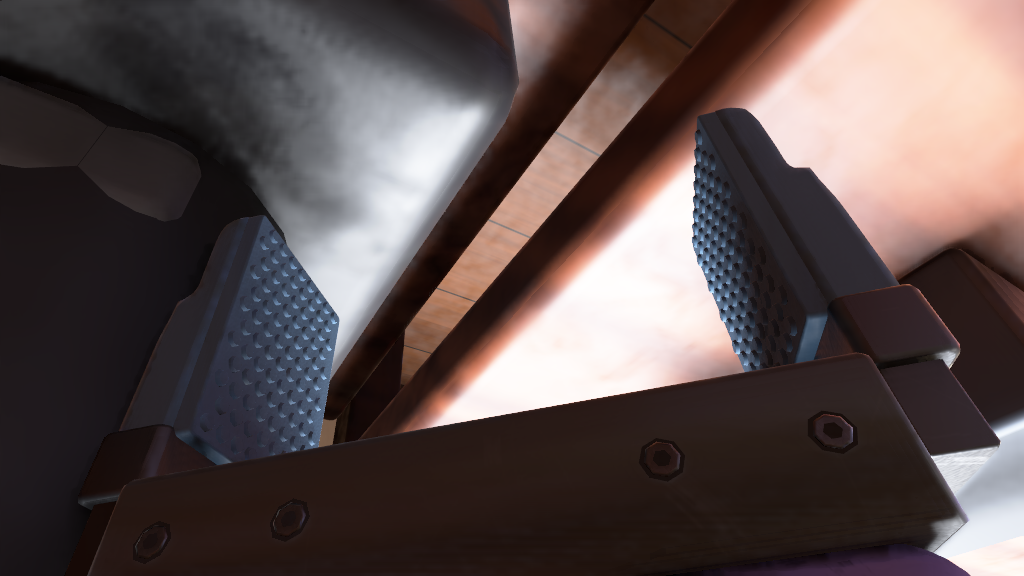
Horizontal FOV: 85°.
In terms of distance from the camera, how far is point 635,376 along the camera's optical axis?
238 mm

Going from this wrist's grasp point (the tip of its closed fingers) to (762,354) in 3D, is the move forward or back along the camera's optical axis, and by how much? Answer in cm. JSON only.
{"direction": "back", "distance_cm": 3.0}

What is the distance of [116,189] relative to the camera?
0.112m

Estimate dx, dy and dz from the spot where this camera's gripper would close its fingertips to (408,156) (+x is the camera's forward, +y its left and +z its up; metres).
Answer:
(0.008, 0.021, 0.019)

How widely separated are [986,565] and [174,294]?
2.223 ft

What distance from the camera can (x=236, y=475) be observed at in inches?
2.81

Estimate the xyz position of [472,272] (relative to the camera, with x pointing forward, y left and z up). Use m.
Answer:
(1.285, 0.090, 0.035)

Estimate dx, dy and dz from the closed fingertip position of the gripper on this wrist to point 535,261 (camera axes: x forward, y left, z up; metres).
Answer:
(0.077, -0.013, -0.003)

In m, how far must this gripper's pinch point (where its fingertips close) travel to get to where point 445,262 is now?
0.251

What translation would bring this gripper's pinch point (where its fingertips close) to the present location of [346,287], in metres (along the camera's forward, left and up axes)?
(0.042, 0.046, -0.013)

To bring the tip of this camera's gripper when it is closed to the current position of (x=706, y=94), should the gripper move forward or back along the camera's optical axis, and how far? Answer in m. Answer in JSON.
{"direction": "forward", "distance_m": 0.022}

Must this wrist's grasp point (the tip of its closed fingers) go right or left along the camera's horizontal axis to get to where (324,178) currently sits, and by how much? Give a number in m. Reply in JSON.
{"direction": "left", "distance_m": 0.043}

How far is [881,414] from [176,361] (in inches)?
4.04

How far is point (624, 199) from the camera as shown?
0.173 m

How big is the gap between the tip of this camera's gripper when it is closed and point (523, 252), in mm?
89

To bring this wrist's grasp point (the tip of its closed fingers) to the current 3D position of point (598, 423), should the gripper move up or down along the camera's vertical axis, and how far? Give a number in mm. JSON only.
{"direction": "down", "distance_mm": 29}

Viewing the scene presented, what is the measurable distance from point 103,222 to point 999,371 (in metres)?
0.229

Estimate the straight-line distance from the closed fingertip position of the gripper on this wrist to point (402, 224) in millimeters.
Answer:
36

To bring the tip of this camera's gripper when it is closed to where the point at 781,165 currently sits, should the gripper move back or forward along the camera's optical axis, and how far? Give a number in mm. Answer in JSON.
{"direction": "back", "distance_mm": 34}

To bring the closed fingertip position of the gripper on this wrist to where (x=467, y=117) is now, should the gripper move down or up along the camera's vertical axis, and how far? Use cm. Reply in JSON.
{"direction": "up", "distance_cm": 2.7}
